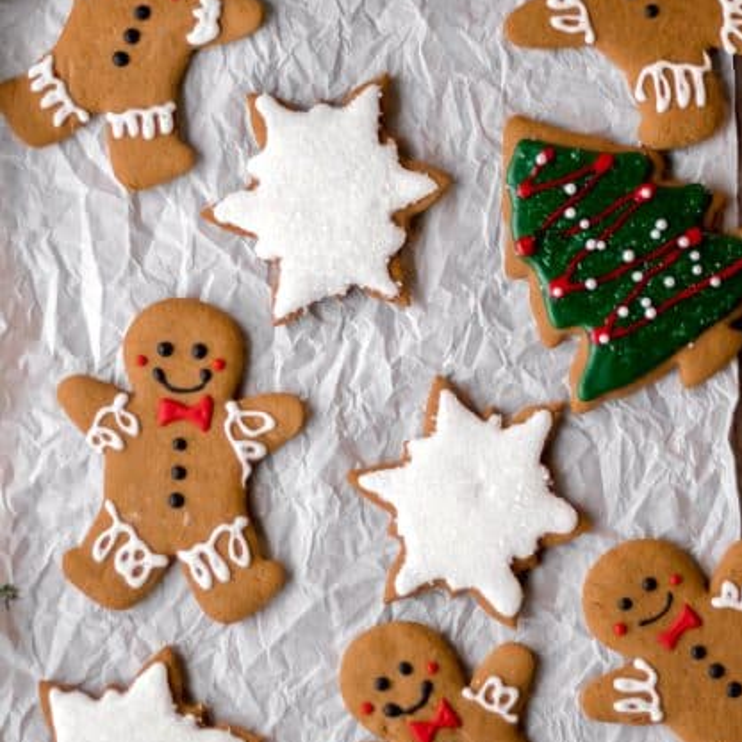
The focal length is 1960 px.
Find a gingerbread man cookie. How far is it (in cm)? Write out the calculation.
Position in the image: (177, 464)
Endpoints: (181, 300), (202, 607)
Apparent span = sqrt((202 - 181)^2 + (607 - 300)^2) = 308 px
Actual span ≈ 11.0 cm
Depth = focal length * actual span / apparent span = 1960 * 11.0 / 308 = 70.0 cm
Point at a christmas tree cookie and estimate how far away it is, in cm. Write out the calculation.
Position in the image: (628, 261)
Endpoints: (507, 147), (732, 357)
Apparent span = sqrt((732 - 507)^2 + (357 - 147)^2) = 308 px
Actual span ≈ 11.0 cm
Depth = focal length * actual span / apparent span = 1960 * 11.0 / 308 = 70.0 cm
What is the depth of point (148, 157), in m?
0.705
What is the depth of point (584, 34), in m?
0.705
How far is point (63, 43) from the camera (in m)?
0.707
